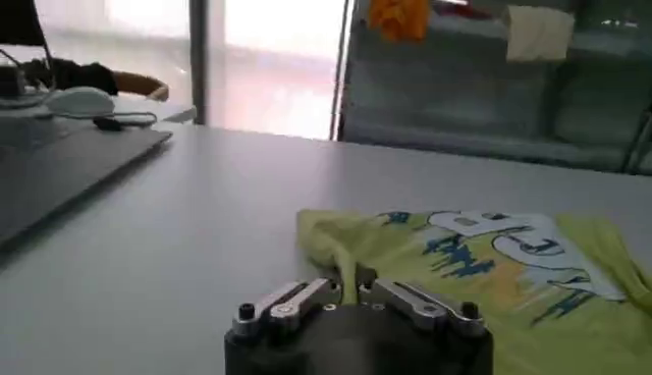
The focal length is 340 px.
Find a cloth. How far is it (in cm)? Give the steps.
Location: (542, 24)
Edge pixels: (510, 33), (572, 34)
Apparent size = sqrt((572 - 510)**2 + (34 - 33)**2) = 62 px
Real size ~ 19.9 cm
Depth = focal length * real size / apparent size = 340 * 19.9 / 62 = 109.1 cm
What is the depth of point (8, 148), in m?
0.352
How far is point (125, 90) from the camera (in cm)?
156.4
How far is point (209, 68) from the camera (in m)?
1.670
